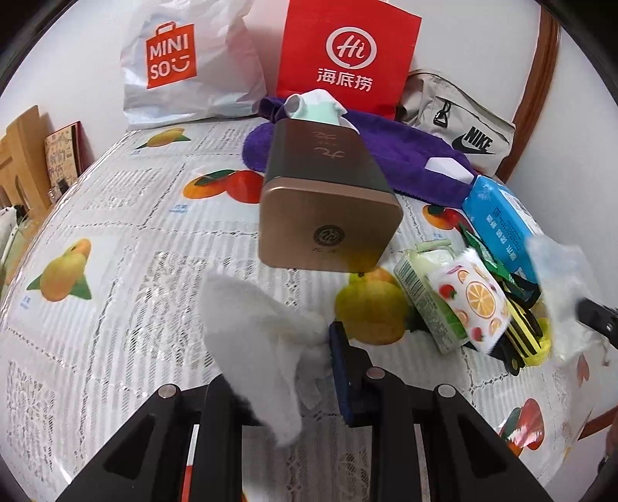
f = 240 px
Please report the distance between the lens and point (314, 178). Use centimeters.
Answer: 11.9cm
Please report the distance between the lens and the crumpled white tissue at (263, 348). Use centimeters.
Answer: 7.9cm
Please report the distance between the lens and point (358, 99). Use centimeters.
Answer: 33.7cm
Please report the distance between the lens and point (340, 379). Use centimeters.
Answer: 8.0cm
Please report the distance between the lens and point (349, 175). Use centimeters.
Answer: 12.7cm
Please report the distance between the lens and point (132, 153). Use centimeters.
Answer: 23.0cm
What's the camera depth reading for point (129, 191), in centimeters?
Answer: 18.2cm
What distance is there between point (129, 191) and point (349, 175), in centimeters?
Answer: 21.1cm
